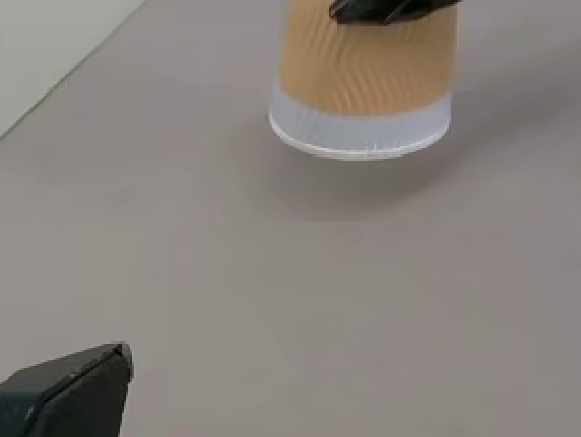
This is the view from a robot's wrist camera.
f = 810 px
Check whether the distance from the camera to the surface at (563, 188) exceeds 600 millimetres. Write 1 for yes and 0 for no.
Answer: 0
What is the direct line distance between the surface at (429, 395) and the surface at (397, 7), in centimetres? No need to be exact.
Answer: About 14 centimetres, straight-line.
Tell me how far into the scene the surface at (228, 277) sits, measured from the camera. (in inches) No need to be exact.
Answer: Its depth is about 13 inches.
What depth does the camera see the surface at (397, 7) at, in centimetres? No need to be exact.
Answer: The camera is 30 centimetres from the surface at (397, 7).
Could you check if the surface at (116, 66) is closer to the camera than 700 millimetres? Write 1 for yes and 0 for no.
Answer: 1
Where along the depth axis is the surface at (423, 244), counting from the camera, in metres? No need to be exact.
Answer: 0.34 metres or so.
